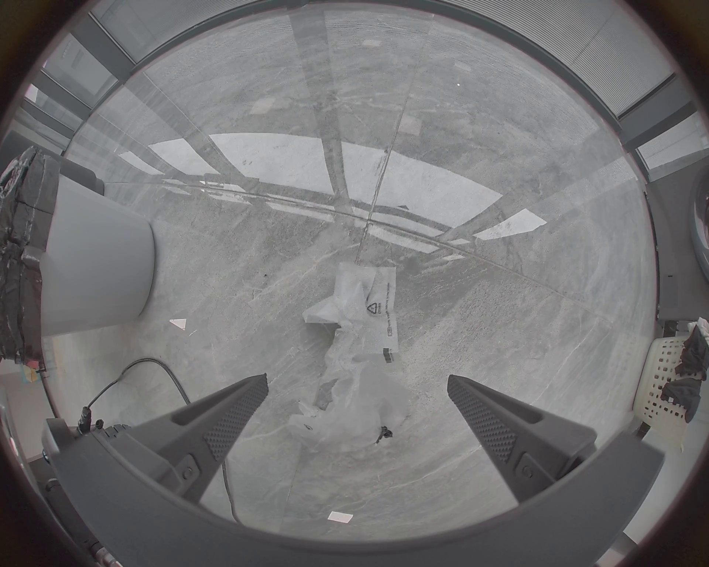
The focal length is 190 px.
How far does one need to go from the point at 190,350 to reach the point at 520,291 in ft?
1.407

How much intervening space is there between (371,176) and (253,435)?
0.353 metres

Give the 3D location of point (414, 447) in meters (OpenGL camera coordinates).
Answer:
(0.074, -0.202, -0.184)

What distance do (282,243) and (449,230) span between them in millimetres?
186

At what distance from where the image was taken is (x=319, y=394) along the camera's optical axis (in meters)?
0.191

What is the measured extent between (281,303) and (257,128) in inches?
9.94

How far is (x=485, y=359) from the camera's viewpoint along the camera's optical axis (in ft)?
0.616

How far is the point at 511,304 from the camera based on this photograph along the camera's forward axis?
0.190m

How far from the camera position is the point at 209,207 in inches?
8.07

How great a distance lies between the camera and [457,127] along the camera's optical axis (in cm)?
20.3

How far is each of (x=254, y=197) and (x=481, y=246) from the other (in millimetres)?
274

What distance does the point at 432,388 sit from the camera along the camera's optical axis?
18.8cm

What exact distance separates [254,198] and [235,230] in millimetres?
45

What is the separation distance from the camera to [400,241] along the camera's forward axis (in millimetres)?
197

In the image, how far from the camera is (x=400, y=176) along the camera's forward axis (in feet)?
0.657

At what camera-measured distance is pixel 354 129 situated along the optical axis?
0.672 ft

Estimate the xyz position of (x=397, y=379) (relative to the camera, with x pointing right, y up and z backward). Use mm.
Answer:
(47, -103, -190)

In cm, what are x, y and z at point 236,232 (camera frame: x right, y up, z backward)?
(-13.9, 6.1, -20.2)
